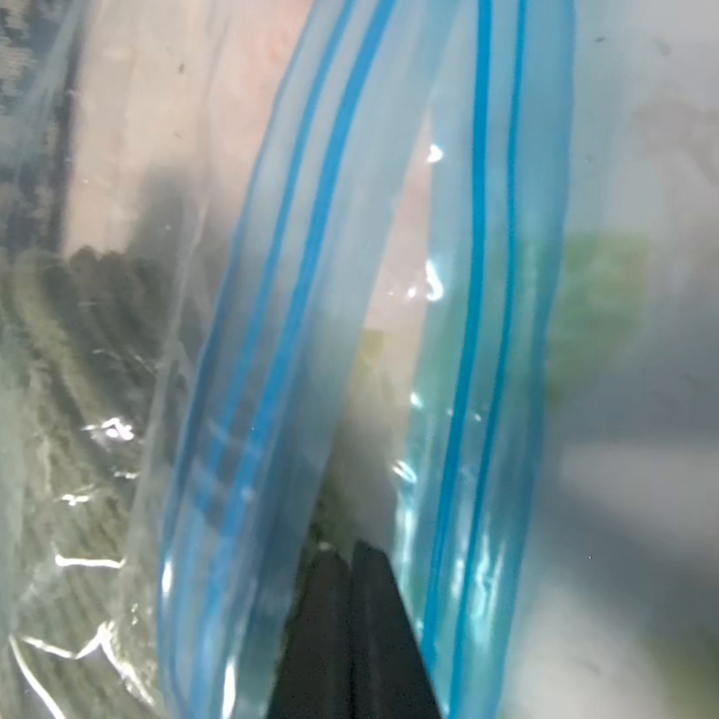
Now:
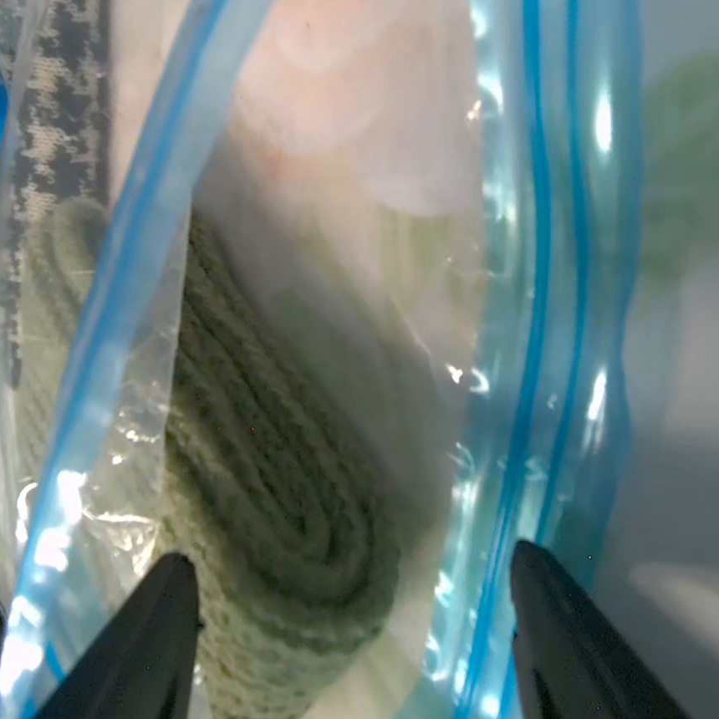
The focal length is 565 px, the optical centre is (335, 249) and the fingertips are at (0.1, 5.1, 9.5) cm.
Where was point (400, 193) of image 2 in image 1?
[346, 305]
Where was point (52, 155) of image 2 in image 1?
[4, 209]
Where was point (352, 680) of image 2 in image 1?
out of view
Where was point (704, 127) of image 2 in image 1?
[581, 288]
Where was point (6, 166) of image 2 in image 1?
out of view
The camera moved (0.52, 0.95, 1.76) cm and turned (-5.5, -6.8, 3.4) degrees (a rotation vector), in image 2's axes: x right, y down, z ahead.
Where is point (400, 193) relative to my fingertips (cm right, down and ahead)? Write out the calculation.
Same point in image 1: (346, 305)
Lens distortion: small, but non-square pixels can throw off triangulation
Depth by eye ≈ 11.7 cm
Right of the camera = (x - centre x) × depth / focal length = (400 - 335) × 11.7 / 565 = 1.3 cm
Down from the camera = (y - centre y) × depth / focal length = (193 - 249) × 11.7 / 565 = -1.2 cm
Offset = (right, down, depth) - fingertips = (1.3, -1.2, 11.7) - (0.1, 5.1, 9.5) = (1.2, -6.3, 2.2) cm
If I closed now, would that point be between the fingertips? no
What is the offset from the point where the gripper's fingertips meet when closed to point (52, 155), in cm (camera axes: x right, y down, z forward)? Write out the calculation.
Same point in image 1: (4, 209)
Lens distortion: small, but non-square pixels can throw off triangulation
Depth by eye ≈ 21.7 cm
Right of the camera ≈ -10.9 cm
Down from the camera ≈ -3.4 cm
Offset = (right, down, depth) - fingertips = (-10.9, -3.4, 21.7) - (0.1, 5.1, 9.5) = (-11.0, -8.5, 12.2) cm
If I closed now, would that point be between the fingertips? no
